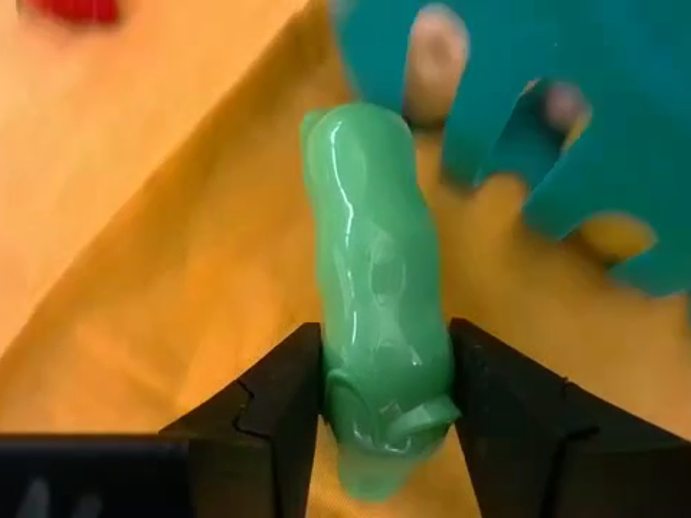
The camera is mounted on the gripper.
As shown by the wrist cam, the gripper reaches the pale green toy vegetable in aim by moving up.
